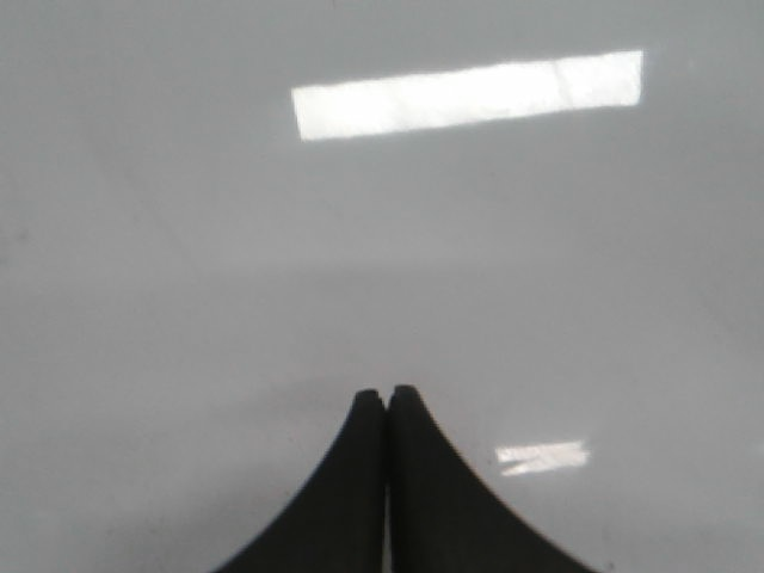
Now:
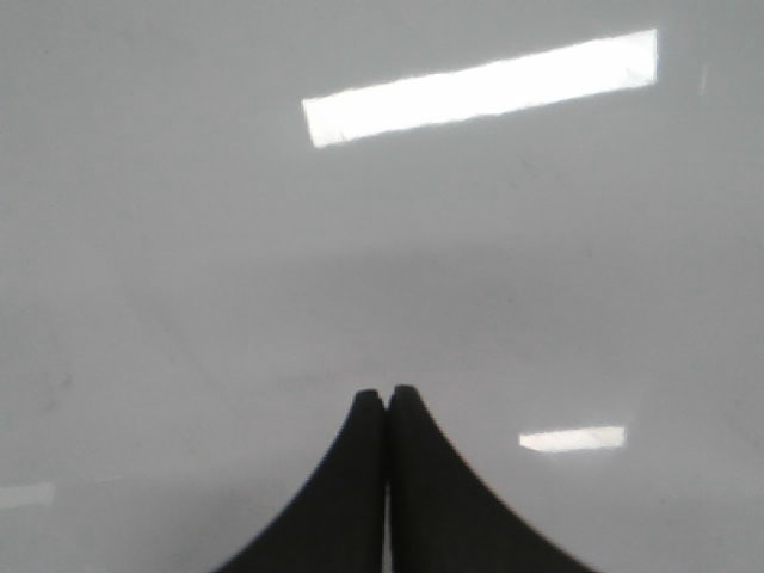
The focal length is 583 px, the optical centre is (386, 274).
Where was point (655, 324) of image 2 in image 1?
[633, 211]
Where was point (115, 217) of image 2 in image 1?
[90, 75]
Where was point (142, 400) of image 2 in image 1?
[103, 262]
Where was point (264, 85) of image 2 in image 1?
out of view
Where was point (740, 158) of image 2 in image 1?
[727, 54]
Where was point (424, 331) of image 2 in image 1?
[401, 208]
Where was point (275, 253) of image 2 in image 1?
[254, 121]
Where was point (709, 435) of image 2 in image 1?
[678, 322]
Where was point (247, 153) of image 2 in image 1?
[234, 18]
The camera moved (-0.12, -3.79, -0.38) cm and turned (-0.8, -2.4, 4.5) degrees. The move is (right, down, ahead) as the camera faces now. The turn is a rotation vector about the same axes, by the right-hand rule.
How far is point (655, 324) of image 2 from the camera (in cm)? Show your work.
Match in image 1: (633, 211)
Lens distortion: small
Without the rotation = (633, 211) rotated by (0.8, 2.4, -4.5) degrees = (657, 181)
Shift in y = 181 - 324 = -143 px
Pixels from centre = 181 - 274 = -93 px
Depth = (focal length × move down - pixels from centre × move ahead) / shift = (583 × (-3.79) - (-93) × (-0.38)) / (-143) = (-2209.57 - 35.34) / (-143) = -2244.91 / (-143) = 15.7 cm
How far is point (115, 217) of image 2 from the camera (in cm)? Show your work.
Match in image 1: (90, 75)
Lens distortion: small
Without the rotation = (90, 75) rotated by (0.8, 2.4, -4.5) degrees = (104, 93)
Shift in y = 93 - 217 = -124 px
Pixels from centre = 93 - 274 = -181 px
Depth = (focal length × move down - pixels from centre × move ahead) / shift = (583 × (-3.79) - (-181) × (-0.38)) / (-124) = (-2209.57 - 68.78) / (-124) = -2278.35 / (-124) = 18.4 cm
